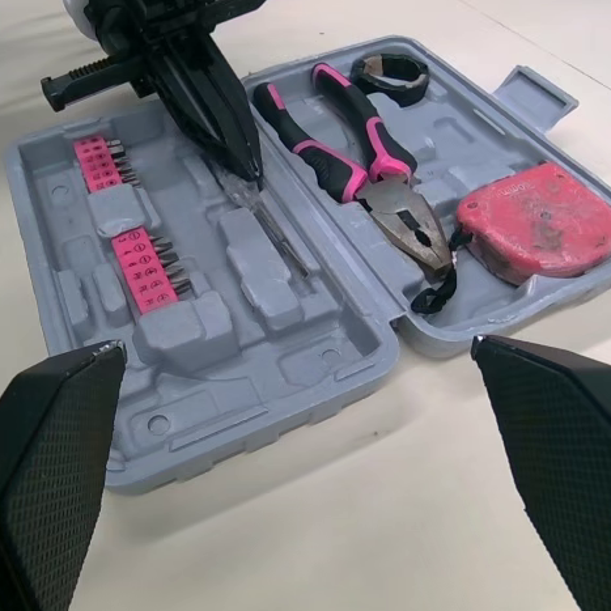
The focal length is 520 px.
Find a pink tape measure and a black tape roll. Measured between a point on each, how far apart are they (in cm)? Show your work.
Pink tape measure: pixel (535, 220), depth ≈ 22.9 cm
Black tape roll: pixel (393, 77), depth ≈ 31.7 cm
Difference in the image plane ≈ 11.0 cm
Depth difference = 31.7 − 22.9 = 8.8 cm
Total distance = √(difference in the image plane² + depth difference²) = √(11.0² + 8.8²) = 14.1 cm
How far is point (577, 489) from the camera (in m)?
0.07
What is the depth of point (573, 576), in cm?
7.3
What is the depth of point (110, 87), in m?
0.26
